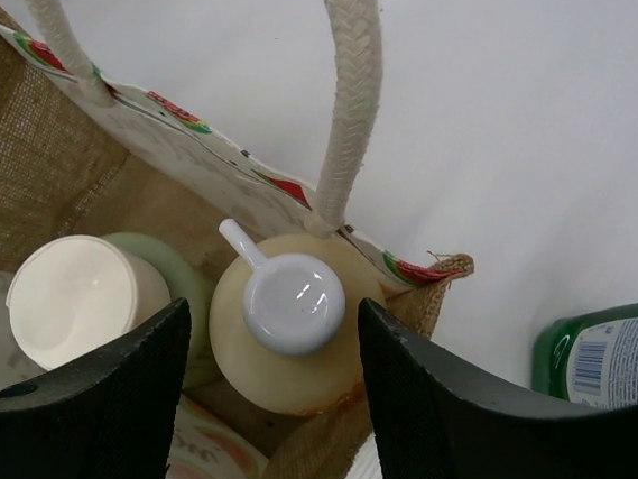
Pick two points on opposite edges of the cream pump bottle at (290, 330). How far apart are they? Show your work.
Real size ≈ 6.9 cm
Endpoints: (277, 411), (307, 236)
Size in pixels = √((307 - 277)² + (411 - 236)²) = 178 px
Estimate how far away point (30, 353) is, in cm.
14.2
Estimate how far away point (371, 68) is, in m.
0.088
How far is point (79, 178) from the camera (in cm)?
25.9
